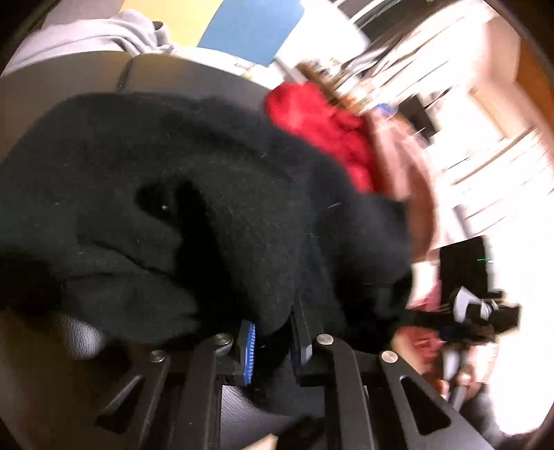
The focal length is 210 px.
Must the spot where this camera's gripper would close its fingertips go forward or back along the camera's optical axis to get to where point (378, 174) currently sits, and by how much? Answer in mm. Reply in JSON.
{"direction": "forward", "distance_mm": 229}

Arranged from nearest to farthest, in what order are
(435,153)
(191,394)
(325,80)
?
(191,394), (325,80), (435,153)

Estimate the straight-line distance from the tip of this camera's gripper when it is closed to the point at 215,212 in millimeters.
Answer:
61

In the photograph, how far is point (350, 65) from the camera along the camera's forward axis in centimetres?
110.8

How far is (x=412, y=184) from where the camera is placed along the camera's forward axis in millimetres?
335

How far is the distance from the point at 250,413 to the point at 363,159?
424 mm

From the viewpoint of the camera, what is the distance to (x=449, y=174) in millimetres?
2233

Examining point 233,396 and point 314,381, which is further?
point 233,396

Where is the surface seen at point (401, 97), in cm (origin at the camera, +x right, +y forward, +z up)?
(138.4, 160.1, 153.0)

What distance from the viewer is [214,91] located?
27.2 cm

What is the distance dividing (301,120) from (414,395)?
1.390 feet

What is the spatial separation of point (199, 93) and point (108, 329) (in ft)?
1.016

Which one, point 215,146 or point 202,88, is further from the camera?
point 202,88

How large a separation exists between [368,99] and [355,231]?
162.6 centimetres

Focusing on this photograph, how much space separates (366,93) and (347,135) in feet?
4.133

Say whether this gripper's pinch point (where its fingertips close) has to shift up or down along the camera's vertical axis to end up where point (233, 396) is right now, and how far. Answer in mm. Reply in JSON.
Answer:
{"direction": "down", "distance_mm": 72}

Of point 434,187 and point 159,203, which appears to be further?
point 434,187

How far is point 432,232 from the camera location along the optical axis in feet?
1.039

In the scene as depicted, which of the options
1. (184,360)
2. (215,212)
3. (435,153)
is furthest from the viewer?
(435,153)

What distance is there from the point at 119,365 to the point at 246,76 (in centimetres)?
78.9

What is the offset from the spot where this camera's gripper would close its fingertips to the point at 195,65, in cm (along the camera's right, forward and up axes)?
(-14.6, 15.6, 36.7)

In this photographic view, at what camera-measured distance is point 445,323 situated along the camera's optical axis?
13.0 centimetres

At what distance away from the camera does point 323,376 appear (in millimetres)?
65

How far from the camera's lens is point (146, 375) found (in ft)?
0.186

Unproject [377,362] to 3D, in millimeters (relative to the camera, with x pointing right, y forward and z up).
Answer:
(41, 66, -48)

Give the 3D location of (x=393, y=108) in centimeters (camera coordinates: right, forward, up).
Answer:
(125.4, 164.0, 136.0)

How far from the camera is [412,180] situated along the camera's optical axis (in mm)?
335
